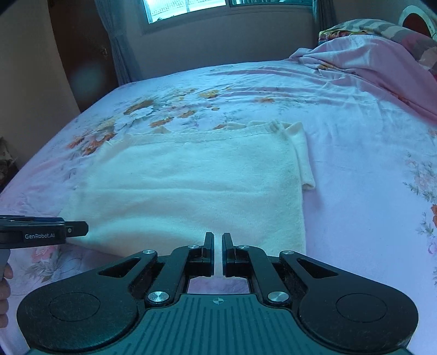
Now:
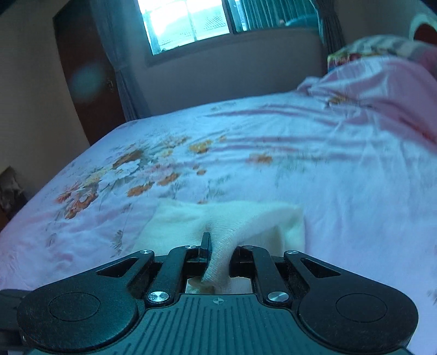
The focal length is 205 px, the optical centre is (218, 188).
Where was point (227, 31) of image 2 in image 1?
[222, 4]
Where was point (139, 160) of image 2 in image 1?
[152, 106]
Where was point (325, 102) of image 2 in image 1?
[315, 68]
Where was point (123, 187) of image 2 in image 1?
[143, 123]
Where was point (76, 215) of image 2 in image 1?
[95, 150]
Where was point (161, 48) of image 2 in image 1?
[157, 17]
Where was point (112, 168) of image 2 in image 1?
[125, 114]
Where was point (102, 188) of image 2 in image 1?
[119, 128]
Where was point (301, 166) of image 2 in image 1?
[297, 105]
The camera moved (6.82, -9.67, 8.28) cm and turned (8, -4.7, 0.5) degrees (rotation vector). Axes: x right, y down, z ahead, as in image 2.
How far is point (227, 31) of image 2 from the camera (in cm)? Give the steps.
Match in image 1: (222, 4)
Lens distortion: too large to triangulate
Estimated depth ≈ 143.8 cm
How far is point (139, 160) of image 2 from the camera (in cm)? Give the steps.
Match in image 1: (152, 106)
Lens distortion: too large to triangulate
Estimated depth ≈ 57.6 cm
